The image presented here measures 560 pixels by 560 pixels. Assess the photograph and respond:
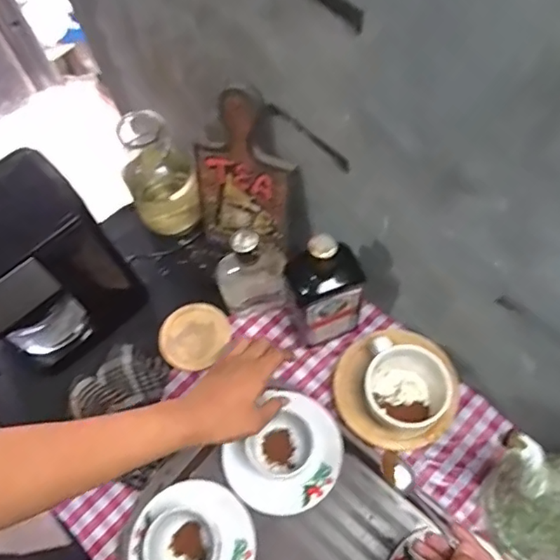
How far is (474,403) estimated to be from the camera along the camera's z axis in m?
0.720

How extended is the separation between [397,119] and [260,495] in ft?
1.536

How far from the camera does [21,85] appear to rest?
6.843ft

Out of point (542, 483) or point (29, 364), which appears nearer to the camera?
point (542, 483)

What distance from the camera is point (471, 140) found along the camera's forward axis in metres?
0.426

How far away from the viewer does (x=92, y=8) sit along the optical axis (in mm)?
856

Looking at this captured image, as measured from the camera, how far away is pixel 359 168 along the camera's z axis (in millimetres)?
588

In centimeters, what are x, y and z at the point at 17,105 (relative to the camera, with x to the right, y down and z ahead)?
(-102.0, -67.7, 211.6)

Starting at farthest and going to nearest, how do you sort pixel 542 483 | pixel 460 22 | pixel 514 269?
1. pixel 542 483
2. pixel 514 269
3. pixel 460 22

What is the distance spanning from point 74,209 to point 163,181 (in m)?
0.271

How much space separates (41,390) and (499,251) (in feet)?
2.064

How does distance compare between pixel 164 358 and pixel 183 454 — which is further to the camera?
pixel 164 358

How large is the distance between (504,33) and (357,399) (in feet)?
1.620

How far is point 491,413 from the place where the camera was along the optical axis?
722 mm

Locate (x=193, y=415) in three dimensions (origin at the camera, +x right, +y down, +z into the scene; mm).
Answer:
(-82, 129, 517)

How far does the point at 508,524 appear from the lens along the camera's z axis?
23.98 inches

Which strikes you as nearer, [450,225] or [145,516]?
[450,225]

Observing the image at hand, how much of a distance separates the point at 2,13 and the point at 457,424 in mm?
1994

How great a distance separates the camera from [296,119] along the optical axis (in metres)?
0.608

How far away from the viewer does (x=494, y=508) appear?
636mm

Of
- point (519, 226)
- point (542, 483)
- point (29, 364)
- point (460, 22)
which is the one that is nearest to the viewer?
point (460, 22)

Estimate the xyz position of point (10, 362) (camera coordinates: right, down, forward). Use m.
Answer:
(-0.360, 0.110, 0.728)

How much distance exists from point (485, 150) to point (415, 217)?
14.8 centimetres
